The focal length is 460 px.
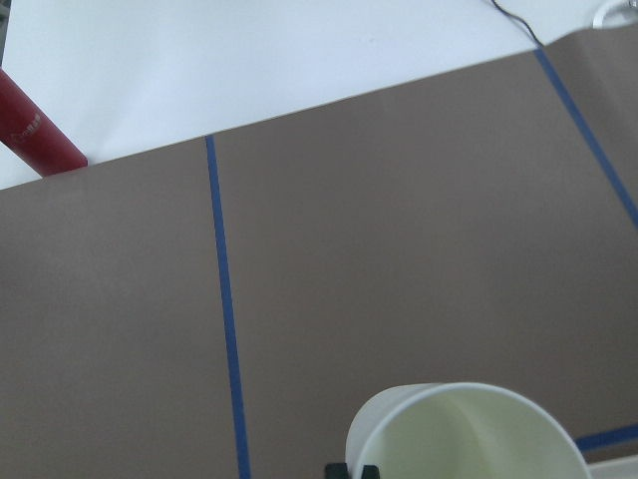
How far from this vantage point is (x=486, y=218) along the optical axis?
46.5 cm

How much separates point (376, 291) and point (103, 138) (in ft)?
1.70

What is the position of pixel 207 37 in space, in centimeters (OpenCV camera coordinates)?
(-19.0, -34.9, 79.0)

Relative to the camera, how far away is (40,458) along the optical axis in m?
0.42

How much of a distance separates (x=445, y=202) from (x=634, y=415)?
245 mm

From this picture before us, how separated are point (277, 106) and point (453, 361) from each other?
1.525 feet

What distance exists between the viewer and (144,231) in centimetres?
50.9

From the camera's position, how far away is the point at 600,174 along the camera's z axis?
46.9 centimetres

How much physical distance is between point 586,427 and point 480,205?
0.716 ft

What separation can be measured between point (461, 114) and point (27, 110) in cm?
53.1

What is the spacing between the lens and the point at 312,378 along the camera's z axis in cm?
41.9

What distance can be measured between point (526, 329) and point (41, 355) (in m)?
0.47

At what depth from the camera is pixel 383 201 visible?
0.49 meters

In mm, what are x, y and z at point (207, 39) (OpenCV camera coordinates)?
(-190, -344, 787)

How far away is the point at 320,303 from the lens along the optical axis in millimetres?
448

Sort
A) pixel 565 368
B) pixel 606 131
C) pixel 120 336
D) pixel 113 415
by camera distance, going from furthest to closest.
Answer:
1. pixel 606 131
2. pixel 120 336
3. pixel 113 415
4. pixel 565 368

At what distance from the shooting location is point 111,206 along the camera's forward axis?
1.738 feet

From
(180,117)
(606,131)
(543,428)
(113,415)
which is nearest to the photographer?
(543,428)

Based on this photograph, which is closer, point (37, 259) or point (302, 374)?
point (302, 374)

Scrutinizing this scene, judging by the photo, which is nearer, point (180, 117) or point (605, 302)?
point (605, 302)

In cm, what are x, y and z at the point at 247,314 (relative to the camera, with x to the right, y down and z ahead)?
(-7.0, 7.1, 45.3)

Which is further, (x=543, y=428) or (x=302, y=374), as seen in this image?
(x=302, y=374)

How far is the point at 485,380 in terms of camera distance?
0.40 meters
